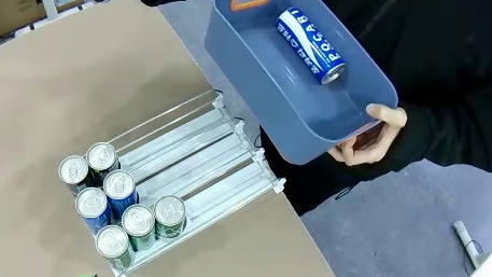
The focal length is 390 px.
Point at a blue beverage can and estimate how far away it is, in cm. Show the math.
Location: (120, 188)
Endpoints: (113, 170), (127, 207)
Apparent span = sqrt((127 - 113)^2 + (207 - 170)^2) = 40 px
Actual span ≈ 6.4 cm
Depth = focal length * actual span / apparent span = 390 * 6.4 / 40 = 62.4 cm
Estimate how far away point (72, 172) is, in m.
0.636
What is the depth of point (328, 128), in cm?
57.9
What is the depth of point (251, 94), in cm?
56.2
